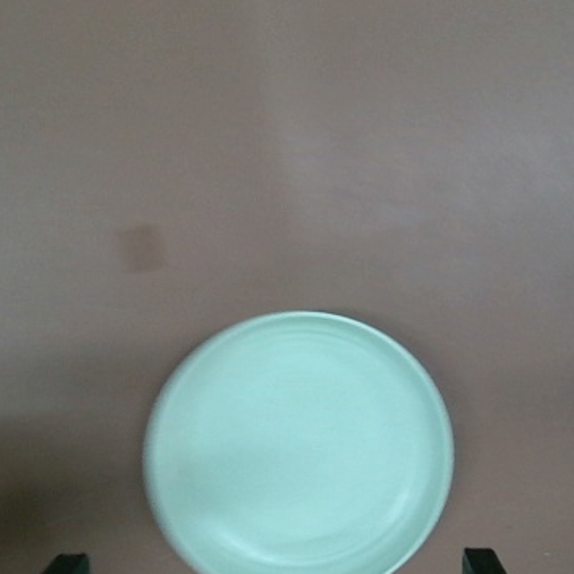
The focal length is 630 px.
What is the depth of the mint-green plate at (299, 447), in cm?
41.9
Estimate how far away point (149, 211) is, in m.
0.413
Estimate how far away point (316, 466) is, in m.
0.432
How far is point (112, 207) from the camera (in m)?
0.411
